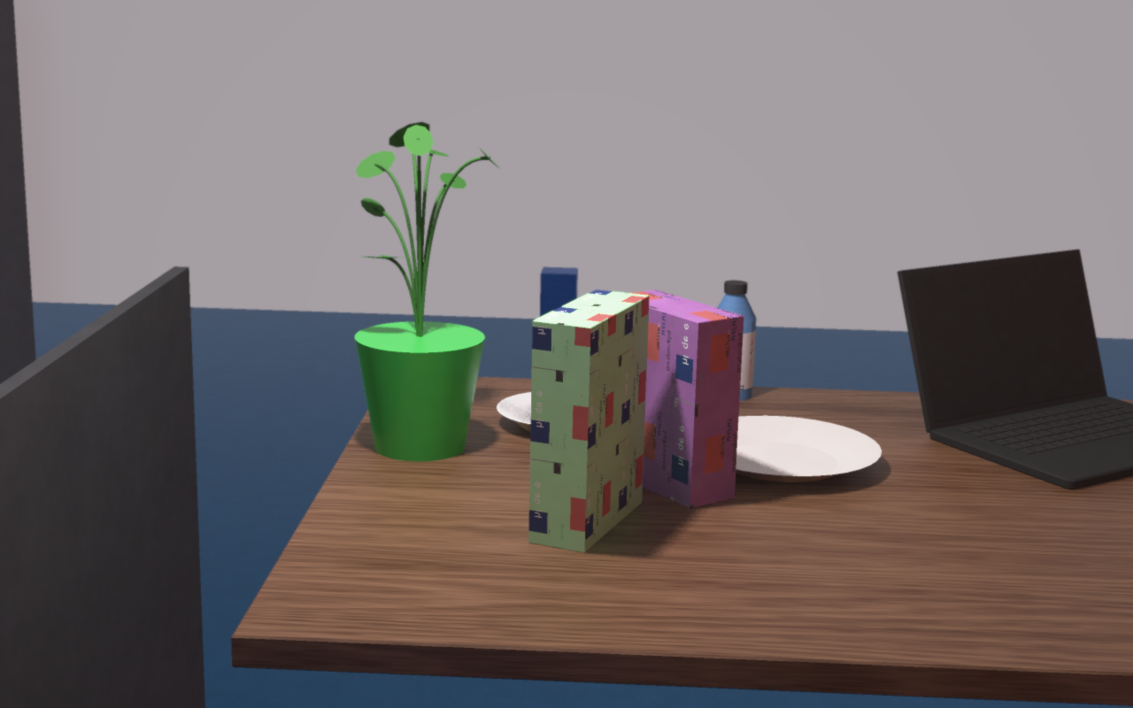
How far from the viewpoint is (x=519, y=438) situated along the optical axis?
73.73 inches

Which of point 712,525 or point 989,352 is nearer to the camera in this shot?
point 712,525

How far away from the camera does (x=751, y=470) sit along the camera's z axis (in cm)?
176.5

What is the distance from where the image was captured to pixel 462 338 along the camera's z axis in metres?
1.793

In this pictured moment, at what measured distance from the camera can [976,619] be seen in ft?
4.572

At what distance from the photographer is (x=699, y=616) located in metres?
1.385

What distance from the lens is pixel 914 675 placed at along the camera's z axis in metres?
1.304

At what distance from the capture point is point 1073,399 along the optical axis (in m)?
2.038

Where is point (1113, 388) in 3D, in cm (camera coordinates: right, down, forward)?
(197.4, 12.6, 571.5)

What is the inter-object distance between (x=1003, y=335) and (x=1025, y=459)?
0.237m

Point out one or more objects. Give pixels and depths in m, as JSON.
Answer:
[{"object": "plate", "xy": [799, 449], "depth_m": 1.845}, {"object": "box", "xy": [587, 418], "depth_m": 1.490}]

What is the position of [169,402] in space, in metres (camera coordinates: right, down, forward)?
(-0.517, 0.063, 2.060)

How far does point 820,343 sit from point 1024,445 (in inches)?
175.21

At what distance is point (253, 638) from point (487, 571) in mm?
243

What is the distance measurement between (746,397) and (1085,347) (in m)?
0.448

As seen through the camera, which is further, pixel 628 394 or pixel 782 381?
pixel 782 381

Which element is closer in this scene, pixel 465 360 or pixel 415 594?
pixel 415 594

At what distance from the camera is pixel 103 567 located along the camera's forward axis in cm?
182.0
